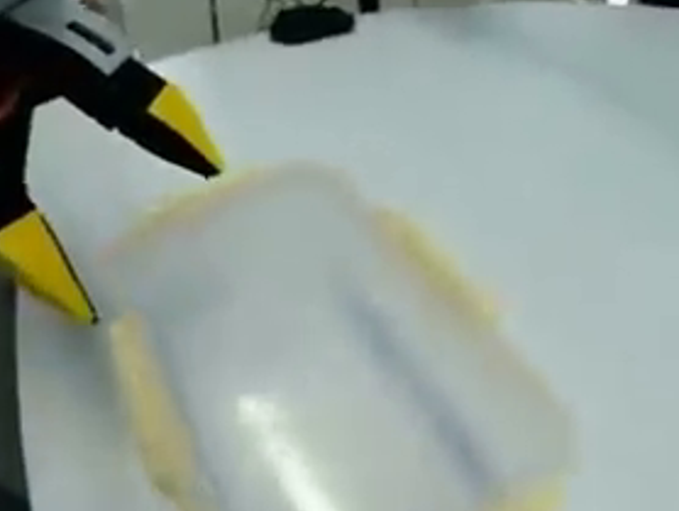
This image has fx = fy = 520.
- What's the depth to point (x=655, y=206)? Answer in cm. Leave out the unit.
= 31.8
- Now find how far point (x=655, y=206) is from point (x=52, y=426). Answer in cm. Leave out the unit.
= 39.4
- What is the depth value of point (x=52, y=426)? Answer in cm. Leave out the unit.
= 21.1
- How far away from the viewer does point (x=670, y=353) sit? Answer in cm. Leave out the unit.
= 22.6
